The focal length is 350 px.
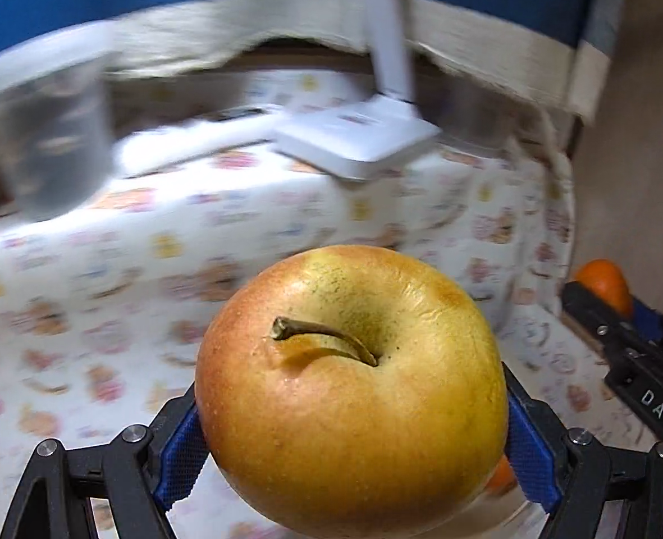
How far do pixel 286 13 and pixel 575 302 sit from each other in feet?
0.979

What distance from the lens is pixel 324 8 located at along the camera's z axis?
0.743 ft

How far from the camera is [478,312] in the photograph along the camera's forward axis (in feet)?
0.293

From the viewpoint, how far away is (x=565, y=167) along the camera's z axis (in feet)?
0.972

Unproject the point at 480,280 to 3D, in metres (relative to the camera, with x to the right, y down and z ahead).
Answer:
(0.145, 0.011, 0.315)

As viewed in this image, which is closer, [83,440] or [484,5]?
[484,5]

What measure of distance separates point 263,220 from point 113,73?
15.1cm

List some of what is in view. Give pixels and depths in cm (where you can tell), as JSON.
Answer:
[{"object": "clear lidded container", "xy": [47, 129]}, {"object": "large yellow-red apple", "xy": [351, 393], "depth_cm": 6.9}]

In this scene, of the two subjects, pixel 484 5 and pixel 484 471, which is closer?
pixel 484 471

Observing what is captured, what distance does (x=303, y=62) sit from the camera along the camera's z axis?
27.4 cm

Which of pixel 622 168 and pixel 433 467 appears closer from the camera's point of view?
pixel 433 467

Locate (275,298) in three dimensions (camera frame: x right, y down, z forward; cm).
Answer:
(-1.4, 0.7, 8.4)

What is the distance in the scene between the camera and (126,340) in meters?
0.217

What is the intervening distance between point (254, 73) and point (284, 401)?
28.1cm

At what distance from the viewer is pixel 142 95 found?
0.758 ft

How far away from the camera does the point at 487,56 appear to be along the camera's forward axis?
0.613 ft

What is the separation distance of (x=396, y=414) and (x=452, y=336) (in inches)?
0.96

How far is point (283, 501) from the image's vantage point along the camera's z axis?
0.065m
